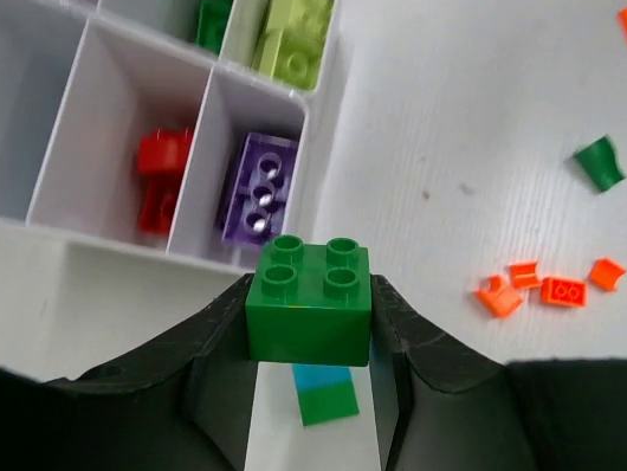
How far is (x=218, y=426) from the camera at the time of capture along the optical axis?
91mm

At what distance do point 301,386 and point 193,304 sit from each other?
87 mm

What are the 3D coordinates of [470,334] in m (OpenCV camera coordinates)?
(0.099, 0.063, 0.289)

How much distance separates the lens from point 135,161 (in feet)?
0.869

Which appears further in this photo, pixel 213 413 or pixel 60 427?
pixel 213 413

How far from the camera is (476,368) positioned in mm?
73

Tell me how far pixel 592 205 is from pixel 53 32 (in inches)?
12.91

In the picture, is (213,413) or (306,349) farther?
(306,349)

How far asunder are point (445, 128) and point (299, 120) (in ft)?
0.378

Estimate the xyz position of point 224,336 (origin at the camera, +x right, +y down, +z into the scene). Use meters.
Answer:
(-0.018, 0.021, 0.097)

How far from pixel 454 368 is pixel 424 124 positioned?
0.264 m

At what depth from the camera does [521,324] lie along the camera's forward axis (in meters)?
0.290

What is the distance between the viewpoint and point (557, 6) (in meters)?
0.329

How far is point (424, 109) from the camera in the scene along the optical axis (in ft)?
1.033

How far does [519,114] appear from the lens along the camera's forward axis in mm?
315

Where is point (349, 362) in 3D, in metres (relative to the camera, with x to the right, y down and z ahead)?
(0.009, 0.033, 0.120)

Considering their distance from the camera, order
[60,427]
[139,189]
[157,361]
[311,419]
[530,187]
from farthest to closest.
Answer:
[530,187] > [139,189] > [311,419] > [157,361] > [60,427]

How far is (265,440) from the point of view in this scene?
0.279 meters

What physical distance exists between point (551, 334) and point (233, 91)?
242mm

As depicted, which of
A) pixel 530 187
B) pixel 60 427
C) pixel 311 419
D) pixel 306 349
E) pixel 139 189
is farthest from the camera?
pixel 530 187

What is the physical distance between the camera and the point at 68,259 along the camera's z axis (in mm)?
297

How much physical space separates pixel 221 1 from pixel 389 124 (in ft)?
0.441

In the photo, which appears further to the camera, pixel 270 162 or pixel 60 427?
pixel 270 162
